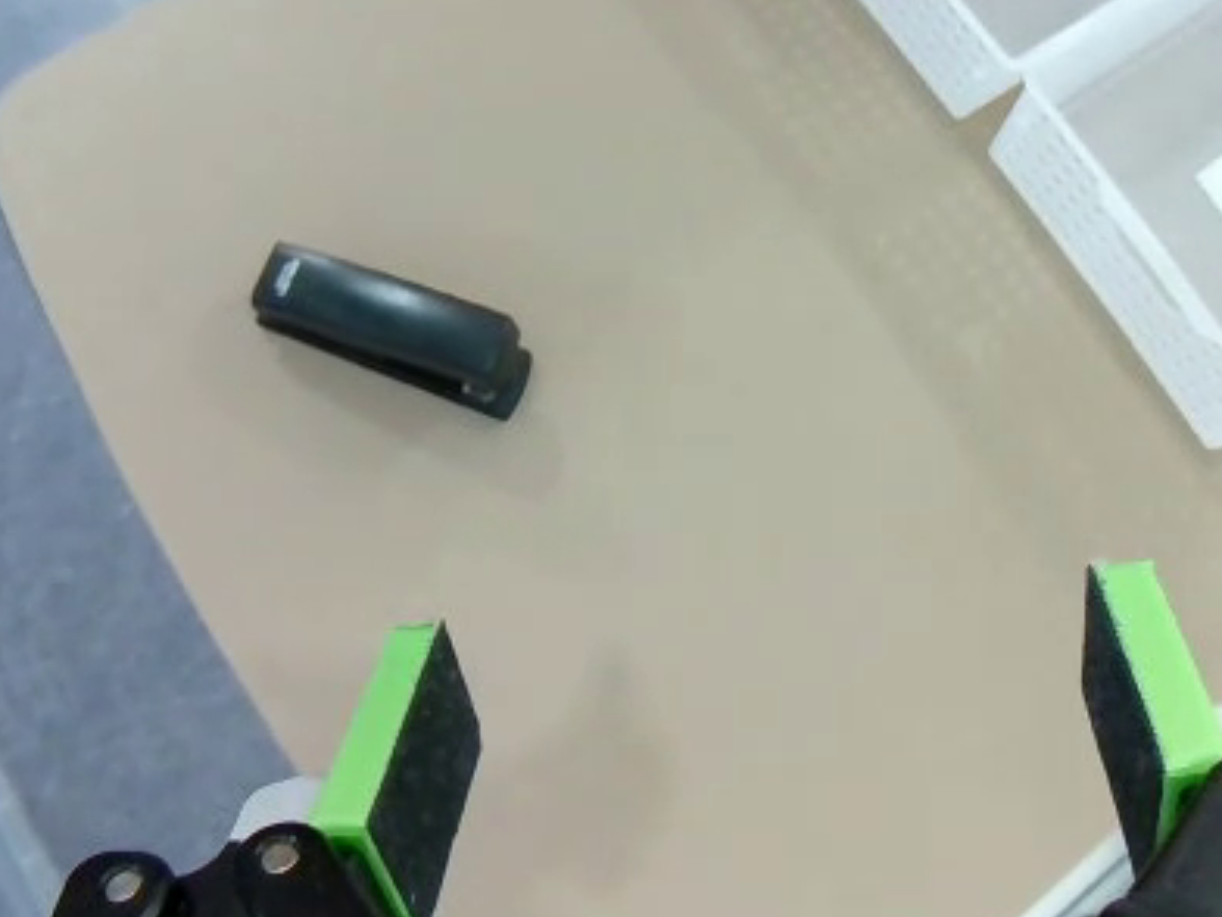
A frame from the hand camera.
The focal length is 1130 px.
Q1. What is the distance between the camera and the small black stapler at (456, 347)?
A1. 43.3 centimeters

Q2. Determine the length of the small black stapler at (456, 347).
A2. 11.9 centimeters

